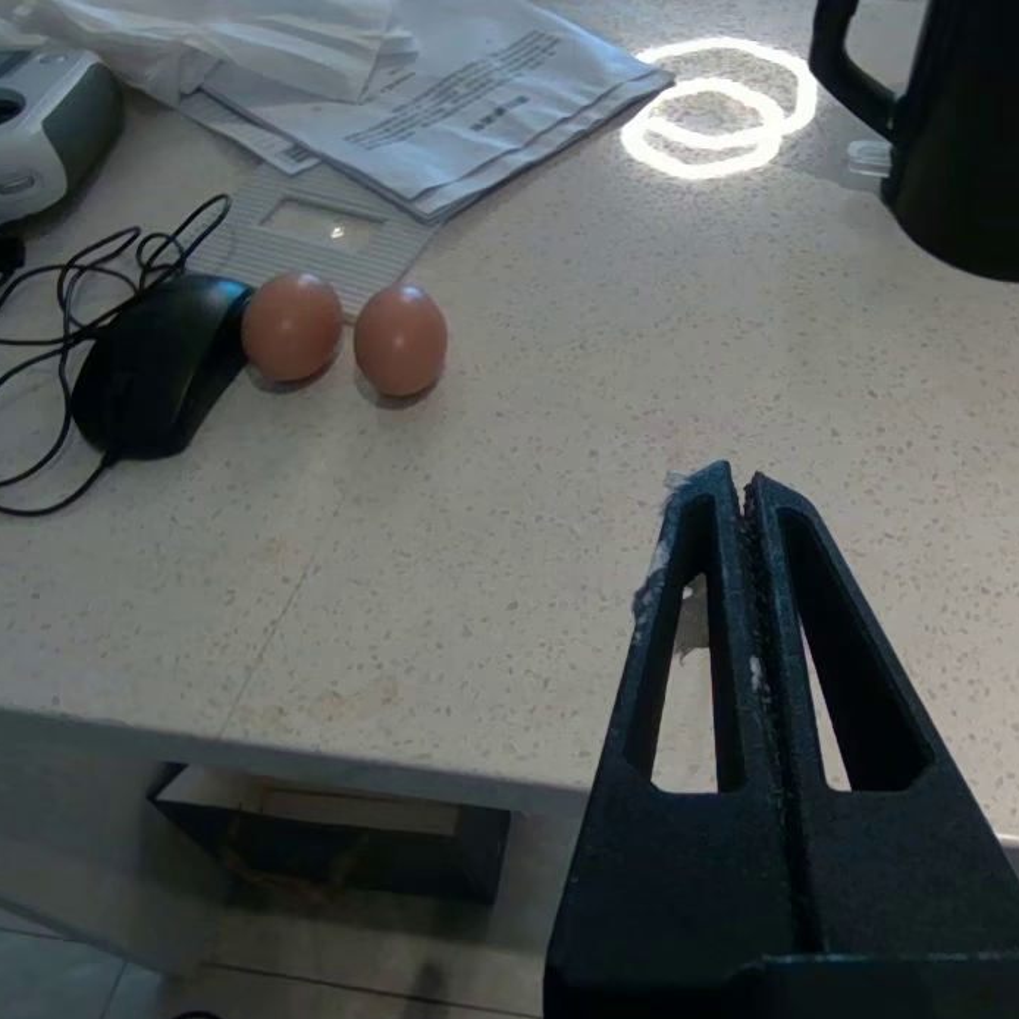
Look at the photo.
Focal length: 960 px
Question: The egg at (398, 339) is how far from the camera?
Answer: I'd estimate 17.6 in.

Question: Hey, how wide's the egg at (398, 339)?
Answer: Close to 1.7 in.

